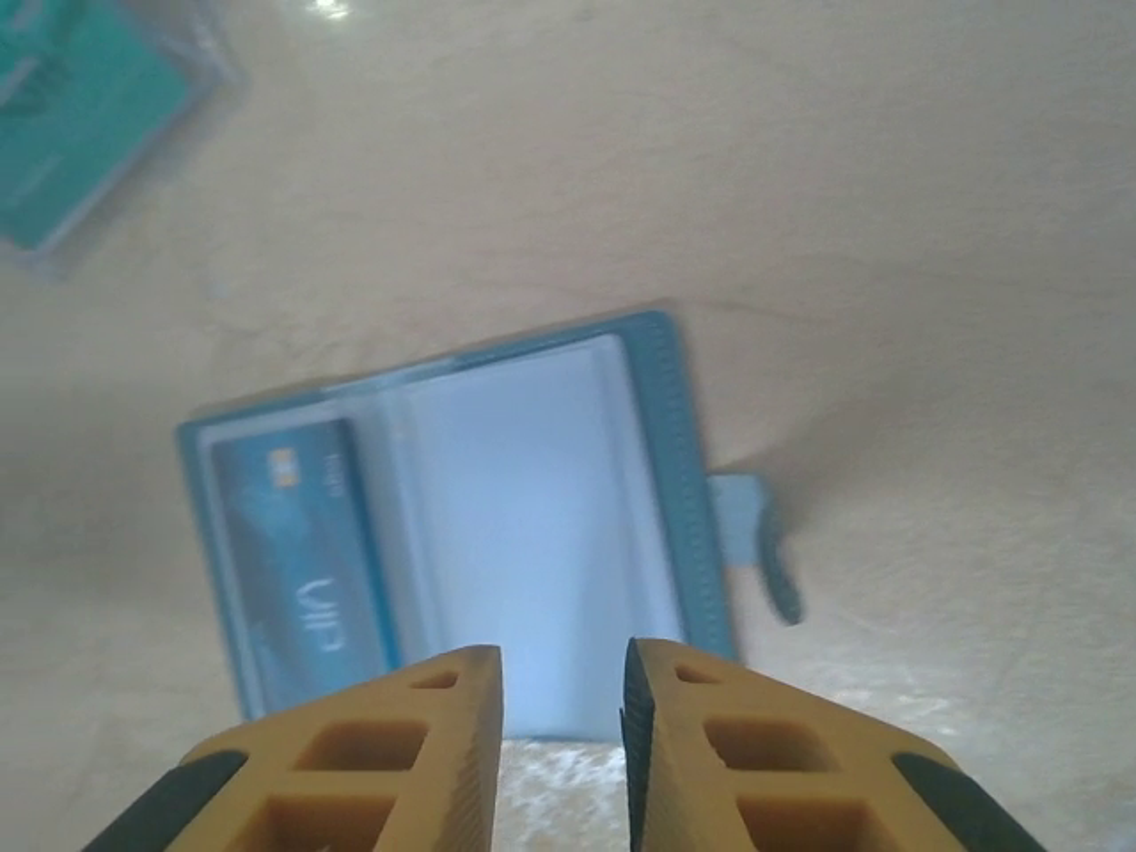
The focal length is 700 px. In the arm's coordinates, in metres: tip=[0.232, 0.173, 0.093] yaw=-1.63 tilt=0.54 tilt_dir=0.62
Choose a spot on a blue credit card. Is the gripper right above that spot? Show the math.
Blue credit card: at (304, 535)
Going straight down, the gripper lands at: (685, 546)
Error right in the image ≈ -0.111 m
Error up in the image ≈ -0.006 m
Image right, in the arm's axes = (cos(yaw), sin(yaw)) = (cos(-1.63), sin(-1.63)) = (-0.059, -0.998)
Image up, in the arm's axes = (-sin(yaw), cos(yaw)) = (0.998, -0.059)
Move = error right * image right + error up * image up = -0.111 * (-0.059, -0.998) + (-0.006) * (0.998, -0.059) = (0.001, 0.111) m
New position = tip + move = (0.232, 0.173) + (0.001, 0.111) = (0.233, 0.284) m
Distance to move = sqrt(0.001^2 + 0.111^2) = 0.111 m
Lined up (within 0.02 m)? 0.111 >= 0.02, so no
